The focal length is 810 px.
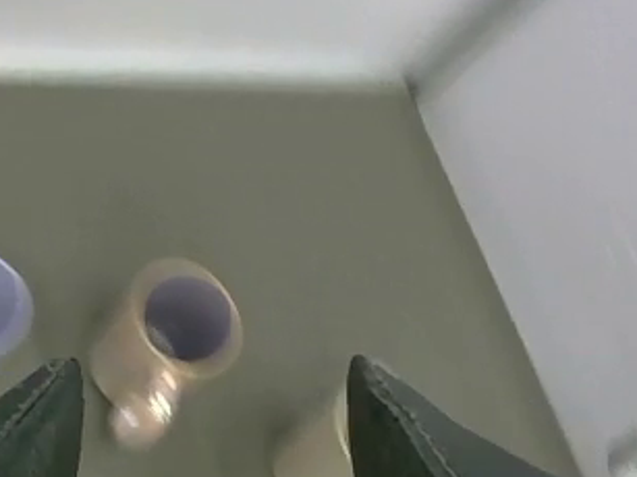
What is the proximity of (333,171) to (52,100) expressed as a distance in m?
0.329

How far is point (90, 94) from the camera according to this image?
31.82 inches

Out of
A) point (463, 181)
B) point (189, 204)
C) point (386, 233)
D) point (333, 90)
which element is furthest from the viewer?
point (463, 181)

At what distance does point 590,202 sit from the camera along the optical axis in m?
0.968

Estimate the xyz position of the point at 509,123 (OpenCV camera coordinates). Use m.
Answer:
(0.231, -0.141, 1.044)

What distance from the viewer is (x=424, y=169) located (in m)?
1.041

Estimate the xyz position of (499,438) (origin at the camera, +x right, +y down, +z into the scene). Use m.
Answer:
(0.190, 0.214, 0.888)

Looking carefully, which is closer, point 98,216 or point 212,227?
point 98,216

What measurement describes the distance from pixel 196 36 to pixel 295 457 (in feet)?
1.498

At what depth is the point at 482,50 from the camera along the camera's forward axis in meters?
1.066

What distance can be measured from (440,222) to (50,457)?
2.992ft

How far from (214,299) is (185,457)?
14.7cm

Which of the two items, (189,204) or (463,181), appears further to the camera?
(463,181)

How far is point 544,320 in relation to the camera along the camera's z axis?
1.022 meters

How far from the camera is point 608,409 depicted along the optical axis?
0.966m

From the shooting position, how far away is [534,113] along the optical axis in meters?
1.016

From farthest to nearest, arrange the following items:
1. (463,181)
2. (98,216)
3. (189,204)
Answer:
1. (463,181)
2. (189,204)
3. (98,216)

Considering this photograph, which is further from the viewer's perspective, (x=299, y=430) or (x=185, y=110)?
(x=185, y=110)

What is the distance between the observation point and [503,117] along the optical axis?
105.1 centimetres

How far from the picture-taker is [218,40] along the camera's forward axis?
0.890 m

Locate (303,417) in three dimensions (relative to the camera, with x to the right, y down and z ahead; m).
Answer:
(-0.014, 0.169, 0.764)

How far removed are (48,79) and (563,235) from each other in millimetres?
611

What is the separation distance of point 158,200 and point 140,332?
0.776 ft
